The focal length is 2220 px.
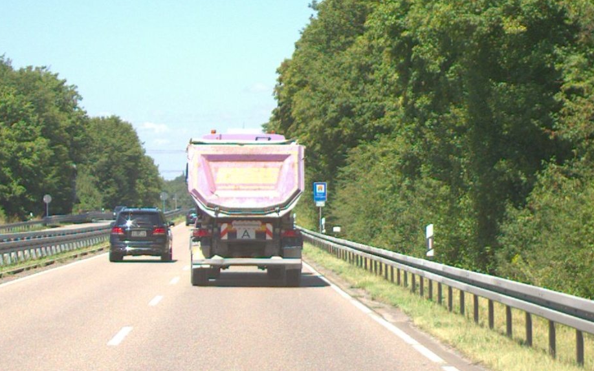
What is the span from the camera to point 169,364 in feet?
74.7

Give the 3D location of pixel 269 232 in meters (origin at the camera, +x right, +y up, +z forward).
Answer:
(-0.59, -1.00, 47.65)

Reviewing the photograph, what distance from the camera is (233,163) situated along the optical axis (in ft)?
154

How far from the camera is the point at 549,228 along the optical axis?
46759 millimetres

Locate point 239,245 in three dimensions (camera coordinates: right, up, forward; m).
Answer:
(-1.24, -1.29, 47.45)

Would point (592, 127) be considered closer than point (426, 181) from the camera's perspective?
Yes

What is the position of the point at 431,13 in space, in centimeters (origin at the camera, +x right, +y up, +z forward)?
(318, 403, 5256)

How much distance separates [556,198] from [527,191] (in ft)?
7.85

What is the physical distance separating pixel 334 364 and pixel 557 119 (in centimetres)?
2520

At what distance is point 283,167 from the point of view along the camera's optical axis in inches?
1849

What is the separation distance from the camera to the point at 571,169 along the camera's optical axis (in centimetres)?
4640

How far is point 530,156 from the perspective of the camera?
163ft

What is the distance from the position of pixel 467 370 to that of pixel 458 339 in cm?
520

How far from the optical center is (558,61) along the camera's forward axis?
47.2m

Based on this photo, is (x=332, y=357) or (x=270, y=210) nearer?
(x=332, y=357)

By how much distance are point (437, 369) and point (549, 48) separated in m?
26.5

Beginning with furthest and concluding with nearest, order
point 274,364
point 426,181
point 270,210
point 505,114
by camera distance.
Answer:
1. point 426,181
2. point 505,114
3. point 270,210
4. point 274,364

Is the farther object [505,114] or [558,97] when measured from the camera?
[505,114]

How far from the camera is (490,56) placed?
4908 centimetres

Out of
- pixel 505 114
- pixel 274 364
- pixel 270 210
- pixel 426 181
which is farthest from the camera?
pixel 426 181

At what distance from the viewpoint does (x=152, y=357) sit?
2392 centimetres

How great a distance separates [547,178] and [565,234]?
545 cm

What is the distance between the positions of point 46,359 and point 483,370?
474 cm
